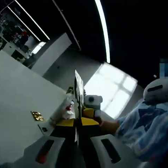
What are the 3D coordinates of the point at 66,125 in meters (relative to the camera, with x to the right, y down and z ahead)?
(-0.020, 0.051, 0.080)

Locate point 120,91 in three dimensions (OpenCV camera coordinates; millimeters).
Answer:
(1331, 272, 2488)

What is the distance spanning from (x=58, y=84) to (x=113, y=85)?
237.0 centimetres

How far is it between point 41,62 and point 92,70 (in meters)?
2.201

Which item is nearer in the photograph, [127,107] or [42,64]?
[127,107]

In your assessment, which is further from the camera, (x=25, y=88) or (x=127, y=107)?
(x=127, y=107)

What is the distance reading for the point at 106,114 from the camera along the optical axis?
2.198 meters

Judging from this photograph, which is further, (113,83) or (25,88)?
(113,83)

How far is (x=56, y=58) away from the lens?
3.038m

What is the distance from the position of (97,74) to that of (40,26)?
4.483 meters

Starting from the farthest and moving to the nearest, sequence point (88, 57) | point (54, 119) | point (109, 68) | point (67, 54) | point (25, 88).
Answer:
point (67, 54) → point (88, 57) → point (109, 68) → point (25, 88) → point (54, 119)

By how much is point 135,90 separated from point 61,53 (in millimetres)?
3532

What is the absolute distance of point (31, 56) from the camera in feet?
6.015

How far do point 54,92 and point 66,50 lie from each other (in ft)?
12.111

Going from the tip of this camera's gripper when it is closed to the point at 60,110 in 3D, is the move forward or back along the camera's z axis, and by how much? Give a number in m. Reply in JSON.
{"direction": "forward", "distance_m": 0.198}

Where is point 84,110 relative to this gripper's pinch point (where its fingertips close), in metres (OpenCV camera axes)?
(0.014, 0.013, 0.047)

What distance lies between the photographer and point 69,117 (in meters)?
0.333

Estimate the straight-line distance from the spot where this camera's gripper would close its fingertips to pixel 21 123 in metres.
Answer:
0.242

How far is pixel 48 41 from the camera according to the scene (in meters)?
2.705

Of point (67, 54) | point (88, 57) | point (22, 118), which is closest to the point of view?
point (22, 118)

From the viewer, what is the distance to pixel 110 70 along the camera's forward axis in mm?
2911

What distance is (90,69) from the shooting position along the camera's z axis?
3.188 metres

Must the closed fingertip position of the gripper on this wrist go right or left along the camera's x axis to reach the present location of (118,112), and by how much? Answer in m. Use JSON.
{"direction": "right", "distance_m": 1.201}

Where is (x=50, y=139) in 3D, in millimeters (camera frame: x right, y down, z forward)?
(-29, 50, 48)

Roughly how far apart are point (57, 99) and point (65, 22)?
2.841m

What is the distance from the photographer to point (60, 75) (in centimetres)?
340.1

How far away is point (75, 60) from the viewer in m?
3.537
